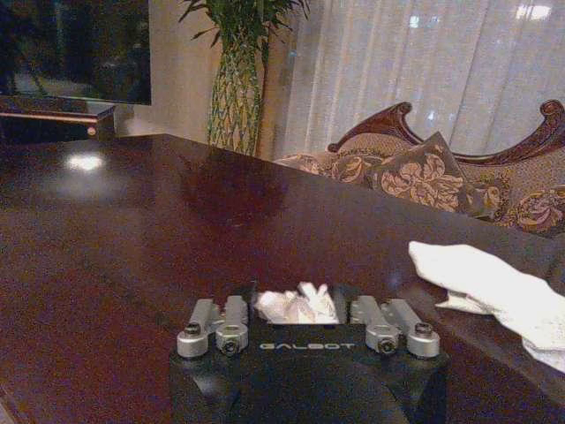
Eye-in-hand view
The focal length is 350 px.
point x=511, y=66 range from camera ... 72.5 inches
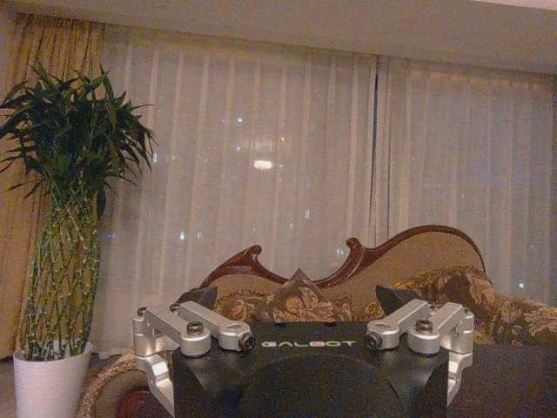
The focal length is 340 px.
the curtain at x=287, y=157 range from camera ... 101.8 inches
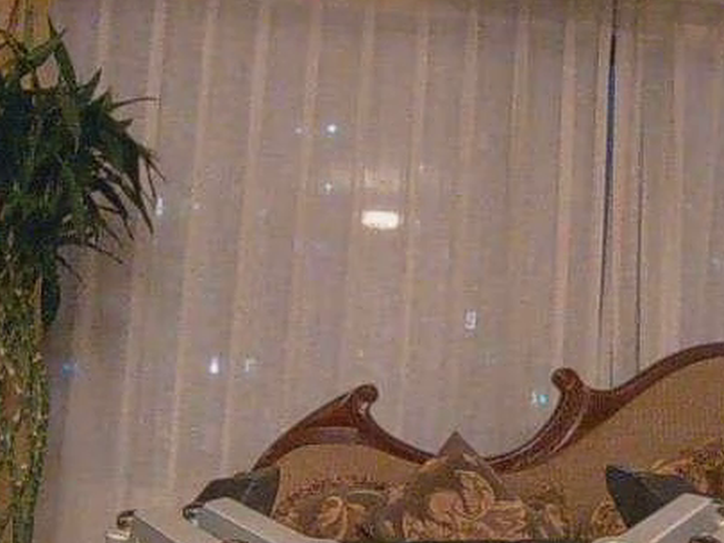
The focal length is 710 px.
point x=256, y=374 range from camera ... 100.0 inches
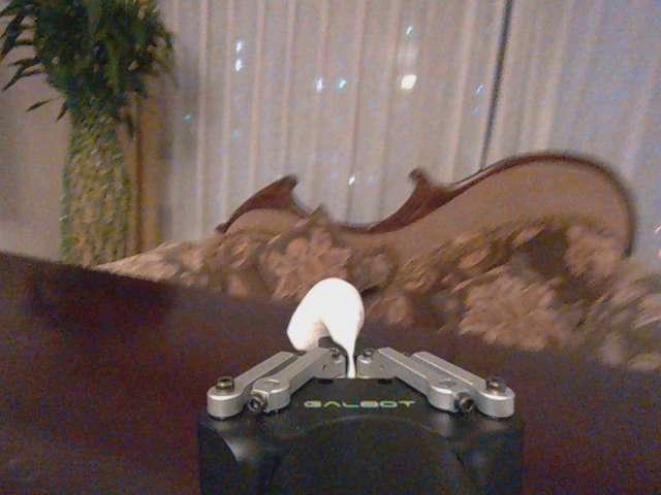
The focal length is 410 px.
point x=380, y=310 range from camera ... 58.2 inches
